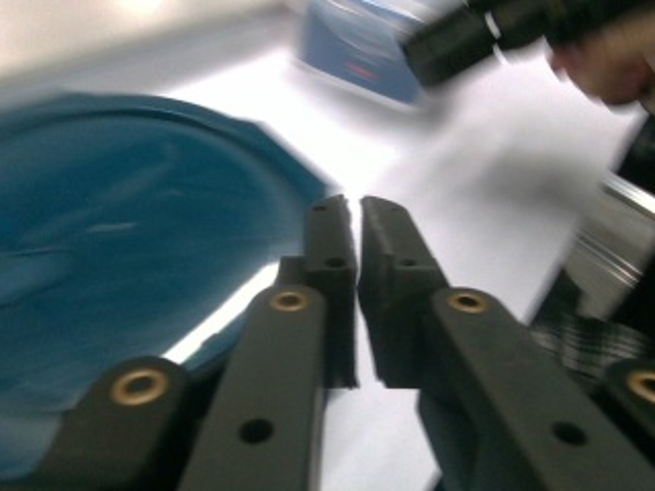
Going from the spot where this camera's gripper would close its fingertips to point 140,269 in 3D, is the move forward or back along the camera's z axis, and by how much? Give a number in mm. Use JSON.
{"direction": "forward", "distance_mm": 59}

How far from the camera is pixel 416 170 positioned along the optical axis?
0.29m

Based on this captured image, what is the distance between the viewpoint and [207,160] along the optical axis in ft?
0.64

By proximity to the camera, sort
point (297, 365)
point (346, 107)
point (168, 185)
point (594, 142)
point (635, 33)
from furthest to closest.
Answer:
point (594, 142) > point (346, 107) > point (635, 33) > point (168, 185) > point (297, 365)

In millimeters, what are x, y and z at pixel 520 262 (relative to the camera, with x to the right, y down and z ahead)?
(115, 10, 265)

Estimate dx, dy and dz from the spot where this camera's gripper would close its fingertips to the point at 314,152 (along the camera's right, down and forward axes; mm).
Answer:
(-17, -61, 170)

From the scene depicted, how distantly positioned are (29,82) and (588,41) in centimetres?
32.0

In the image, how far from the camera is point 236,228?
0.612ft

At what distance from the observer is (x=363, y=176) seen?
0.911 feet

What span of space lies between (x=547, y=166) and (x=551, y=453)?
0.33 meters

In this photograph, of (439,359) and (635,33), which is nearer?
(439,359)

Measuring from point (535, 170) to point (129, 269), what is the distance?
28.5 centimetres

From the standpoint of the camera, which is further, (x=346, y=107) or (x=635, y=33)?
(x=346, y=107)

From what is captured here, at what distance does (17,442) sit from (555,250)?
0.924 feet

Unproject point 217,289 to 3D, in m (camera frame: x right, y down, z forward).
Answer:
(-0.042, 0.017, 0.172)

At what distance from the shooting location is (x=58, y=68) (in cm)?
27.4

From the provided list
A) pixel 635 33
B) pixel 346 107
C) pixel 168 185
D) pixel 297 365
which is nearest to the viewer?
pixel 297 365

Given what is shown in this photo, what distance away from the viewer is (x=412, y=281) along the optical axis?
0.270 ft

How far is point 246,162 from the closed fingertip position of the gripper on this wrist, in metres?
0.10

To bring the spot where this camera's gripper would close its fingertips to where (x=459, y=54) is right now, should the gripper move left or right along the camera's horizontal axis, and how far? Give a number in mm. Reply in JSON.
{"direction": "right", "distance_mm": 58}

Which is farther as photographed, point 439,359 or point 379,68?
point 379,68

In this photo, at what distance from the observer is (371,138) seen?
0.30 meters

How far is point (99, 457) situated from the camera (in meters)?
0.05

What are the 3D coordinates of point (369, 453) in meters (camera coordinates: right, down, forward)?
(0.017, 0.083, 0.176)

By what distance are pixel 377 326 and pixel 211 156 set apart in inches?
5.31

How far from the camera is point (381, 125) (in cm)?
31.6

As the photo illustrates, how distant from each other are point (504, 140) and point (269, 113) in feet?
0.60
